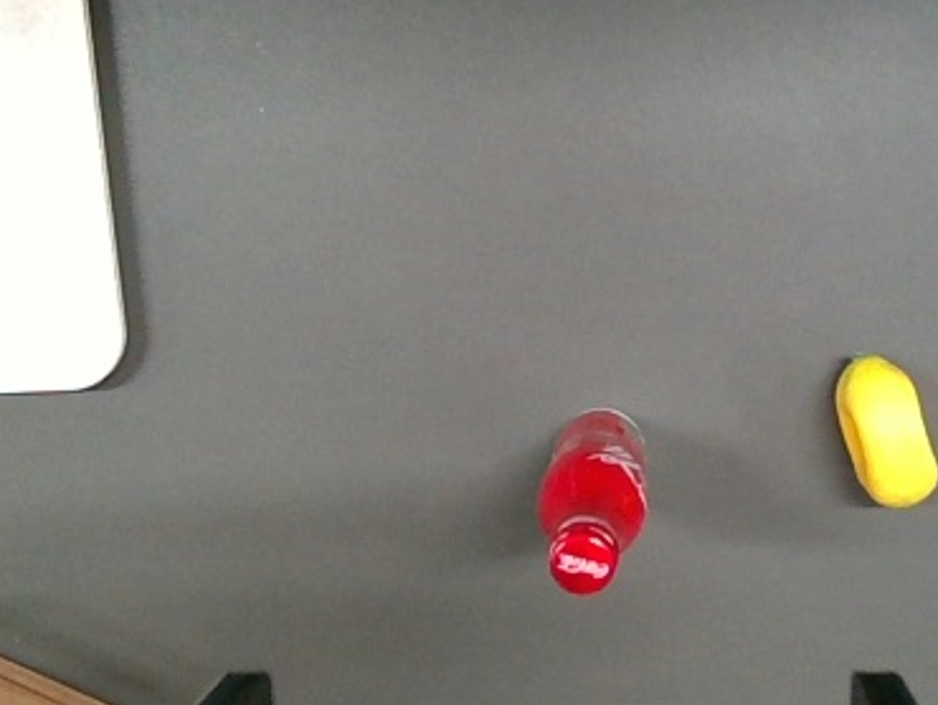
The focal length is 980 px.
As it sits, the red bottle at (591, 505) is 18.4 centimeters tall.
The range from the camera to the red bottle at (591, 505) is 43.6 centimeters.
